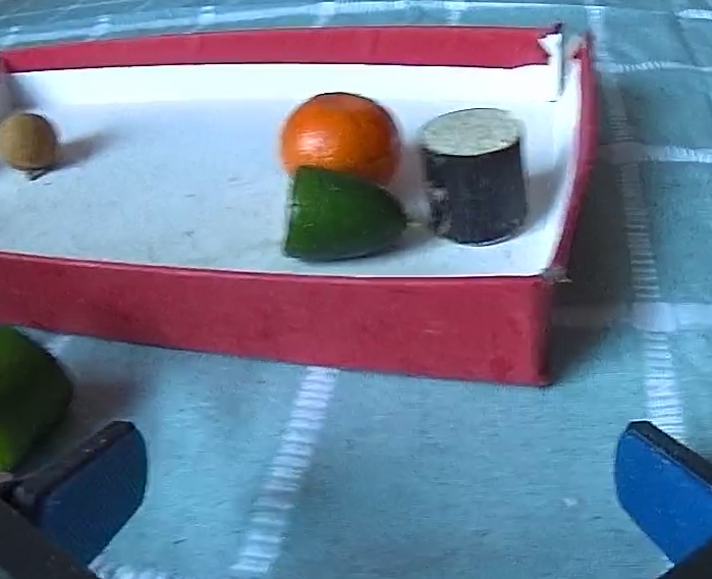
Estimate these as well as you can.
Query: The spot at pixel (411, 225) or the spot at pixel (426, 114), farther from camera?
Result: spot at pixel (426, 114)
Query: Which object, the spot at pixel (535, 2) or the spot at pixel (622, 145), has more distance to the camera?
Result: spot at pixel (535, 2)
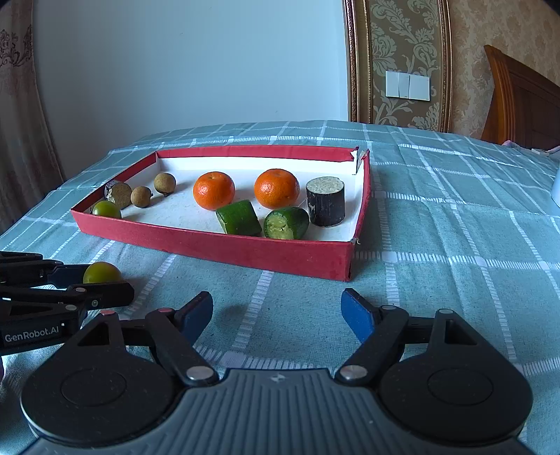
Query: The spot at pixel (272, 357) or the spot at pixel (362, 176), farther from camera?
Result: spot at pixel (362, 176)
Query: Which object, the spot at pixel (404, 275) or the spot at pixel (452, 95), has more distance to the camera?
Result: spot at pixel (452, 95)
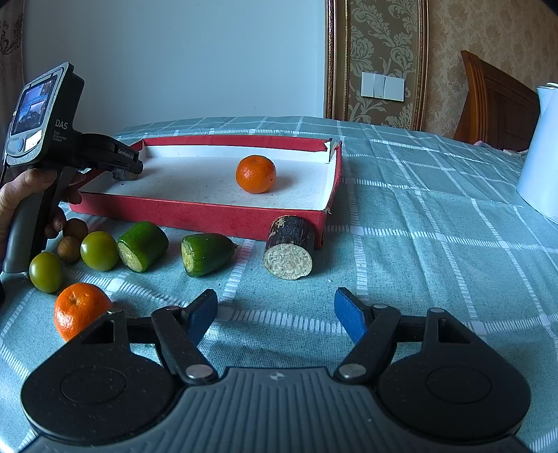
Query: The spot at pixel (492, 238) or the spot at pixel (173, 74), farther from camera?
Result: spot at pixel (173, 74)
Query: Which object, the spot at pixel (115, 154) or the spot at pixel (163, 300), has more distance to the camera?
Result: spot at pixel (115, 154)
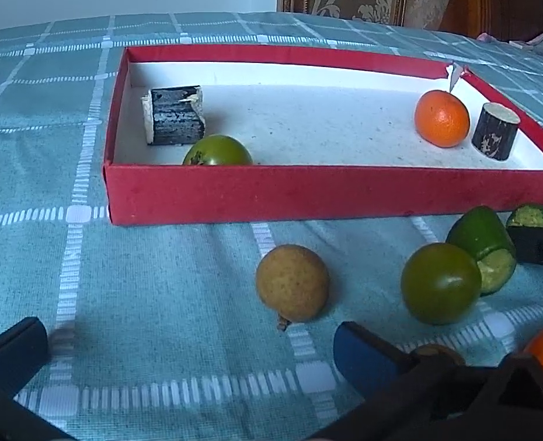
Query: The spot at pixel (224, 331) or the spot at pixel (96, 20), farther from camera?
Result: spot at pixel (96, 20)
Query: Which object, the spot at pixel (153, 395) or the spot at pixel (499, 440), has more distance to the camera?
Result: spot at pixel (153, 395)
